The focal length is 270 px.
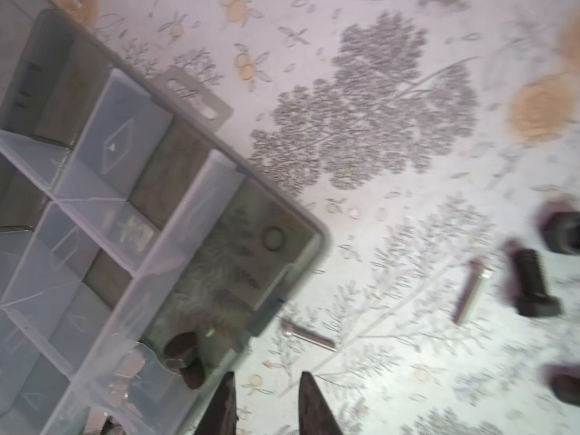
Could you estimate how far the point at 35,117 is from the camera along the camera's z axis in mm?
162

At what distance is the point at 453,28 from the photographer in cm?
15.3

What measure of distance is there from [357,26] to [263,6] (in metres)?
0.06

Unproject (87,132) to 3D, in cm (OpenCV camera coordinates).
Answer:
(-10.0, -3.9, 12.8)

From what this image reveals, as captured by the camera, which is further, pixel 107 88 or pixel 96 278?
pixel 96 278

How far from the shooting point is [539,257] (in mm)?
151

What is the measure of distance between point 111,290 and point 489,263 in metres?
0.25

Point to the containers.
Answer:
[320, 239]

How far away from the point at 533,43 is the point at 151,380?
298 mm

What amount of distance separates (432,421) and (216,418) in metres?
0.16

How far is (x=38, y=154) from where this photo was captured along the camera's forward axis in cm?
15.6

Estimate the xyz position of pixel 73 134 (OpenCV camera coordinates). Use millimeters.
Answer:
(-163, -58, 192)

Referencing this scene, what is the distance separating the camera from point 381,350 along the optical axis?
0.544 ft

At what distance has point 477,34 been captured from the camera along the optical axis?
0.497 feet

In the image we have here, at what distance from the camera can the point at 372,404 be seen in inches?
6.62

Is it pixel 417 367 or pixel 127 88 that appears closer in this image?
pixel 127 88

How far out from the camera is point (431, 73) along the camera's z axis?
0.16m

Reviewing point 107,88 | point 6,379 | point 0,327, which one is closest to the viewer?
point 107,88
